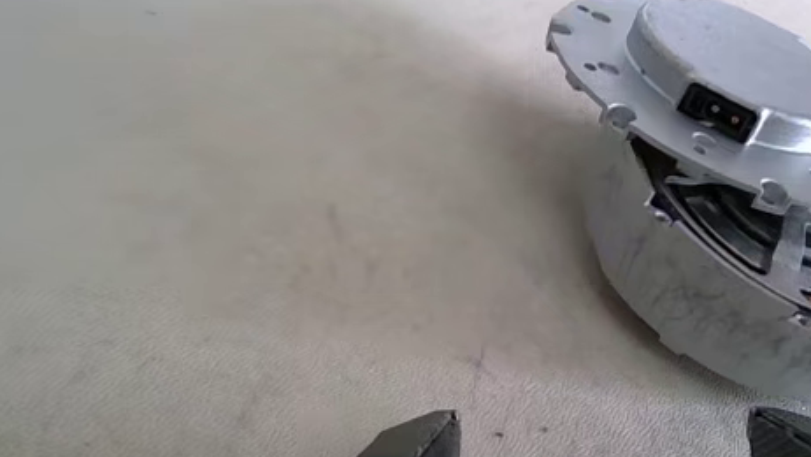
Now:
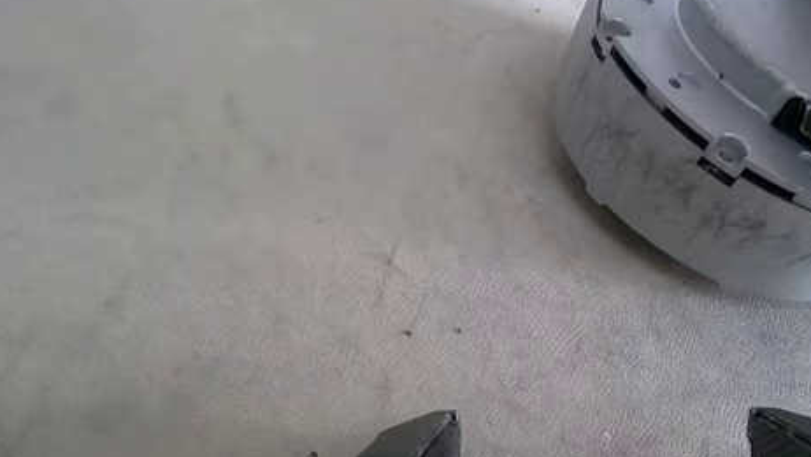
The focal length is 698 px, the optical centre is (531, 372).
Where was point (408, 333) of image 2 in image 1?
[499, 434]
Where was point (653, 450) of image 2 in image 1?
out of view
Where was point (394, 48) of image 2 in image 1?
[469, 150]
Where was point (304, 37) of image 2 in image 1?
[390, 146]
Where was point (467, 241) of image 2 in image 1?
[547, 340]
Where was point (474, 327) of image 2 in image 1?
[559, 425]
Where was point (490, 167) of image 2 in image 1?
[563, 265]
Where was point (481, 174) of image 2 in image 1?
[556, 272]
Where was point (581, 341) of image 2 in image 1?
[655, 435]
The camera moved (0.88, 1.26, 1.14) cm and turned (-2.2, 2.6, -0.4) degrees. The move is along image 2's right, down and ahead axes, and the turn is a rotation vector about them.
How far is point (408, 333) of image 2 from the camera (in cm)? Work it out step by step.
Match in image 1: (499, 434)
Lens distortion: small
Corrected for the turn = (499, 434) rotated by (2.2, -2.6, 0.4) degrees = (467, 407)
Parallax in y = 407 - 333 = 74 px
Pixels from centre = 407 - 372 = 35 px
Depth = (focal length × move down - pixels from centre × move ahead) / parallax = (698 × 1.26 - 35 × 1.14) / 74 = (879.48 - 39.9) / 74 = 839.58 / 74 = 11.3 cm
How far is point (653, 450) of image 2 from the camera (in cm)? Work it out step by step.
Match in image 1: out of view, so can't triangulate
Depth by eye ≈ 11.4 cm
